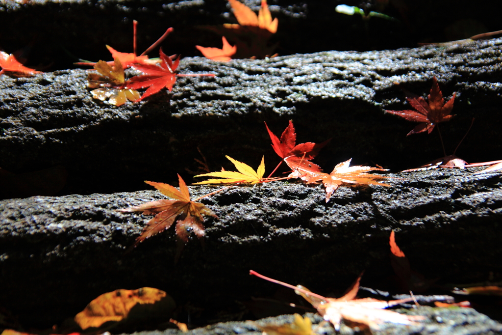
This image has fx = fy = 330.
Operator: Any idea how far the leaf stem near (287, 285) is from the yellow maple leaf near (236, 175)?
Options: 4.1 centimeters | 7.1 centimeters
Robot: 7.1 centimeters
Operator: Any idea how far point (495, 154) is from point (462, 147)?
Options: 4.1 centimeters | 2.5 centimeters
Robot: 2.5 centimeters
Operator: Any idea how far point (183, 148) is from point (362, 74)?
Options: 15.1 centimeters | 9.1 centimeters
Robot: 15.1 centimeters
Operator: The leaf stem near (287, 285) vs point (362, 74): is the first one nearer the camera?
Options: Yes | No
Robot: Yes
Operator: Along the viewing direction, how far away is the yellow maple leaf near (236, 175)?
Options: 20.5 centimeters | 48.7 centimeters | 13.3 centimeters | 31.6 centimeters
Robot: 20.5 centimeters
